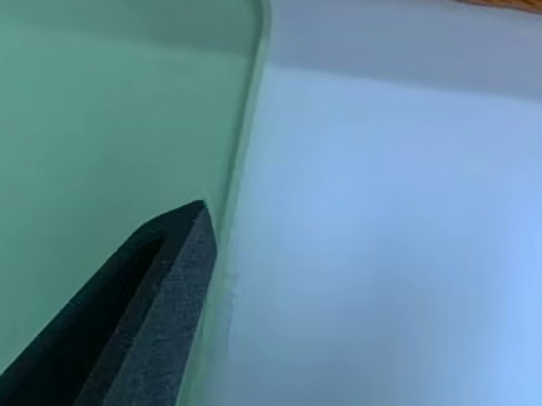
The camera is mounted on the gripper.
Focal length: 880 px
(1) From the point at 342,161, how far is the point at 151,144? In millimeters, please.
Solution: 67 mm.
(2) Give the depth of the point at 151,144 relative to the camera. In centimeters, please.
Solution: 32.7 cm.
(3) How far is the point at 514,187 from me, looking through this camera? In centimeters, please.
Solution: 31.3 cm.
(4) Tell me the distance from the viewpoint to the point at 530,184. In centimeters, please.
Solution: 31.4 cm.
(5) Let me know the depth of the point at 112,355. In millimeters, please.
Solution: 93 mm.
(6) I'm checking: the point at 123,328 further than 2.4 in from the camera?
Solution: Yes.
